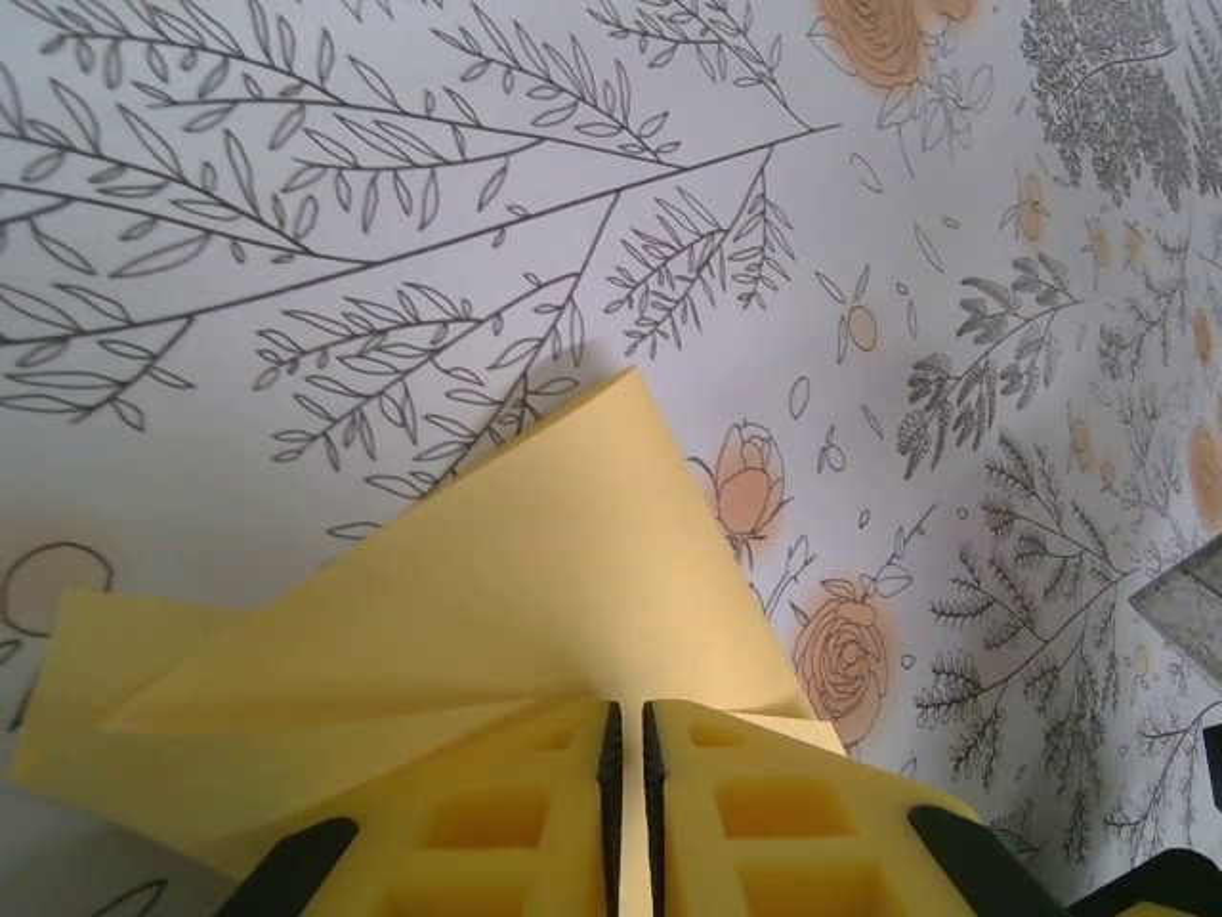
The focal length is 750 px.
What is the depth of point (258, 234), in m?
0.080
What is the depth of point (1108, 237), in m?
0.231
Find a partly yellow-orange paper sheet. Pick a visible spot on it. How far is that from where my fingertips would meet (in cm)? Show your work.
Where the fingertips would meet: pixel (631, 732), depth ~ 9.4 cm
Partly yellow-orange paper sheet: pixel (569, 572), depth ~ 9.7 cm
Forward = object depth - fingertip depth = 9.7 - 9.4 = 0.3 cm
Right of the fingertips ~ -0.8 cm
Down from the fingertips ~ -2.0 cm
Straight-line distance = sqrt(forward**2 + right**2 + down**2) = sqrt(0.3**2 + (-0.8)**2 + (-2.0)**2) = 2.2 cm
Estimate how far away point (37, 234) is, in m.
0.068
